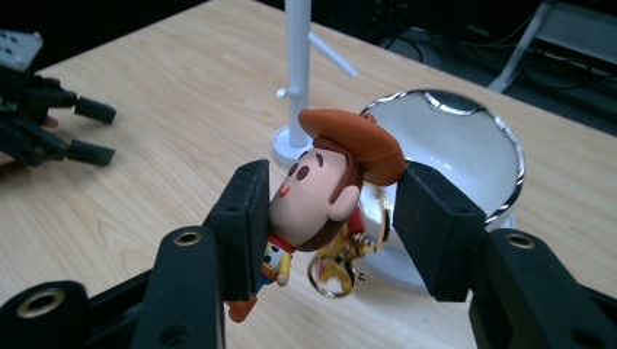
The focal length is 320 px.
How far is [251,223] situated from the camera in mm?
76

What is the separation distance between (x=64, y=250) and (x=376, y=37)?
5.528 ft

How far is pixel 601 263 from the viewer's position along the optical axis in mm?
280

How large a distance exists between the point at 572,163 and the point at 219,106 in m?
0.428

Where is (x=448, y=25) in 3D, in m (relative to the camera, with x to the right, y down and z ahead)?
(0.715, -0.756, 1.595)

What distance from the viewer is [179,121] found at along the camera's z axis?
39.7cm

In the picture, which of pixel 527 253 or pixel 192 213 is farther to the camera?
pixel 192 213

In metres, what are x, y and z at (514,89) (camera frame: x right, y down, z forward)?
(0.998, -0.411, 1.518)

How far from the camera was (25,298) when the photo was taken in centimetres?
5.5

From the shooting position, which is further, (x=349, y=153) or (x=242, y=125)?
(x=242, y=125)

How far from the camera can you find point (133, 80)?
0.455 meters

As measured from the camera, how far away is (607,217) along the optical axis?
31.1cm

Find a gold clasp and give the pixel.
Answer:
[338,265]

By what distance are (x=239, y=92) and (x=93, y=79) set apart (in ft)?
0.720

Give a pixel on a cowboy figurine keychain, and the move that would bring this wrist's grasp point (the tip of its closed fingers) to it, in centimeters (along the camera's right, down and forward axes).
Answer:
[328,192], offset (-0.3, -0.1, -1.8)

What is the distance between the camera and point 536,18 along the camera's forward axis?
1.266 metres

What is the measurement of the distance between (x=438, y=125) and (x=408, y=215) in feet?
0.606

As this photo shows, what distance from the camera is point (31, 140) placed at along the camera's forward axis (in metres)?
0.291

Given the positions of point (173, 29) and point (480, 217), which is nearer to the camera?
point (480, 217)
